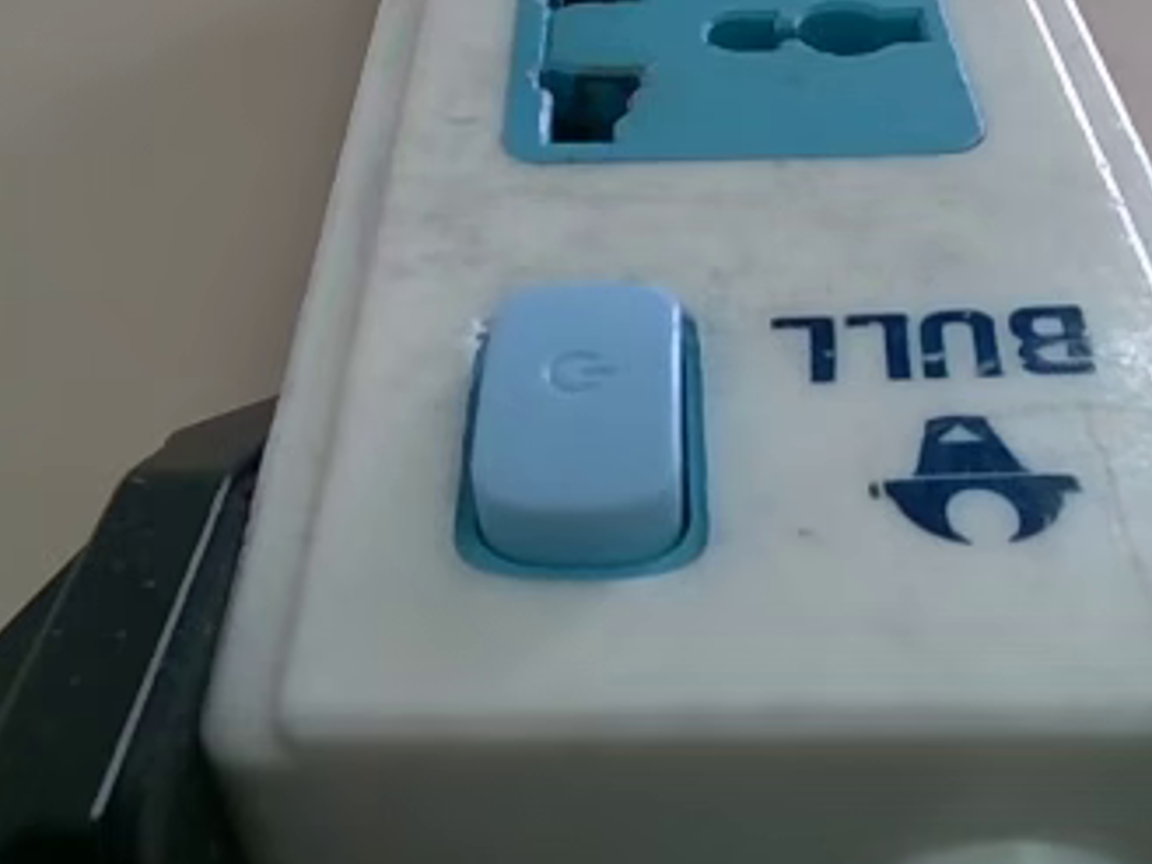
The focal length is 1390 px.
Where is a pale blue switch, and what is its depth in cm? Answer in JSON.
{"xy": [583, 372], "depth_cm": 7.3}
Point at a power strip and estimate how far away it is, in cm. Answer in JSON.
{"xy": [793, 585], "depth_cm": 6.7}
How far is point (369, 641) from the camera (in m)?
0.065
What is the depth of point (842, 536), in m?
0.069
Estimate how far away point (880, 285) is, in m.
0.082
